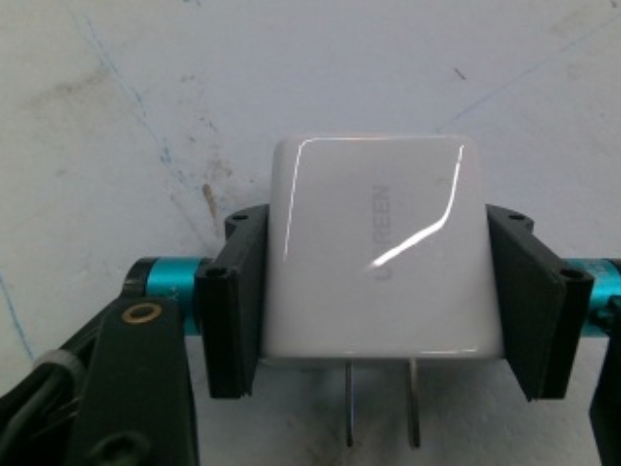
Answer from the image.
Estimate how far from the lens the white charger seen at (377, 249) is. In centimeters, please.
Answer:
I'd say 7.6 centimeters.
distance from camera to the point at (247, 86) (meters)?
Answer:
Its depth is about 0.137 meters.
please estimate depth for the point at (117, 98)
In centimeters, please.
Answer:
13.8 centimeters from the camera.
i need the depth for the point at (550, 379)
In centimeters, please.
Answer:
Close to 6.7 centimeters.
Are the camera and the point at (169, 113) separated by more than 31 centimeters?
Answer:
No
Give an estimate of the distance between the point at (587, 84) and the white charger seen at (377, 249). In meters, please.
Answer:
It comes to 0.105 meters.
